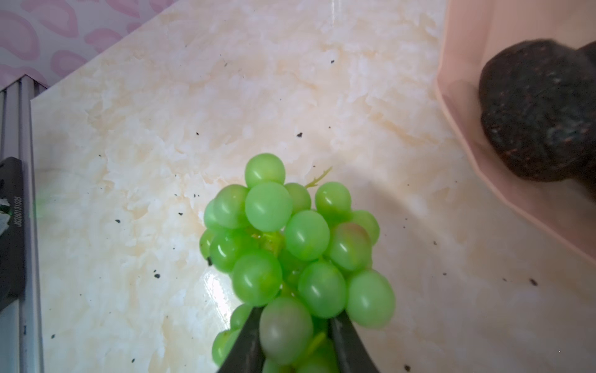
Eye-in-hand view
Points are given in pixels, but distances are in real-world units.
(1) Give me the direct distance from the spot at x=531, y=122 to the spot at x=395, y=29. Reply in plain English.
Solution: ~182 mm
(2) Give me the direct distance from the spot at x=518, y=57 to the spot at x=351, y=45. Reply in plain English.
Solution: ~156 mm
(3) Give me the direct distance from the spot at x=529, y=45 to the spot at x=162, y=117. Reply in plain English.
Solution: ~341 mm
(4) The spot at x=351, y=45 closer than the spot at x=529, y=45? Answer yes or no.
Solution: No.
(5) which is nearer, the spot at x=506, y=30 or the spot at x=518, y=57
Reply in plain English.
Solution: Looks like the spot at x=518, y=57.
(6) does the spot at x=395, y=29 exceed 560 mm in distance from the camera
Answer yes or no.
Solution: No.
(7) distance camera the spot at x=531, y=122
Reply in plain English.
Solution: Around 115 mm.
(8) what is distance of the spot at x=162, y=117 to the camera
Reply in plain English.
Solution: Somewhere near 264 mm.
